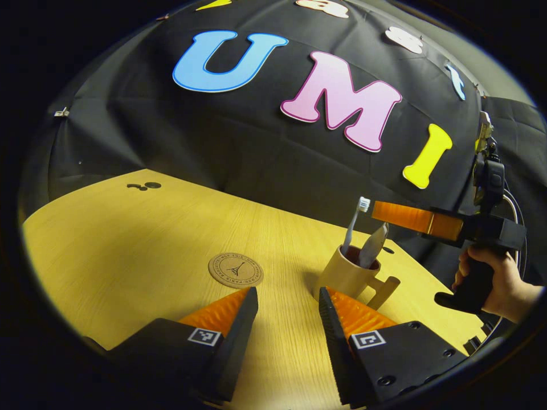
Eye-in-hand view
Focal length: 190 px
Find the distance between the spot at pixel (327,77) and the camera.
1) 0.59 metres
2) 0.41 metres
2
Which object has the greater depth, the round cork coaster at (236,270) or the spot at pixel (156,296)?
1) the spot at pixel (156,296)
2) the round cork coaster at (236,270)
2
In terms of depth, which comes first from the camera: the beige cup at (344,277) or the spot at pixel (256,145)?
1) the beige cup at (344,277)
2) the spot at pixel (256,145)
1
